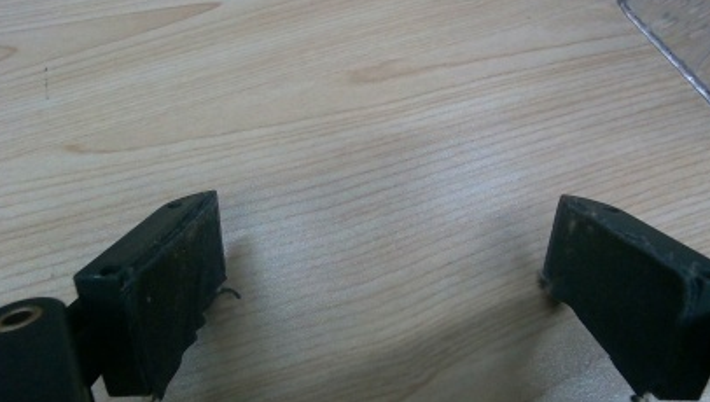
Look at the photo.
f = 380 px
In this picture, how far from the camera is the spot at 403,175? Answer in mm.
Roughly 120 mm.
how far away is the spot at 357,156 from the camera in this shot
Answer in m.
Roughly 0.122 m.
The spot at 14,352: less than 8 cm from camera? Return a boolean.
True
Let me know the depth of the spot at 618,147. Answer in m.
Roughly 0.128 m.
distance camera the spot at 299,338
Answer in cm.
Roughly 9.9 cm.
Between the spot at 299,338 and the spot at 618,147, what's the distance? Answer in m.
Roughly 0.120 m.
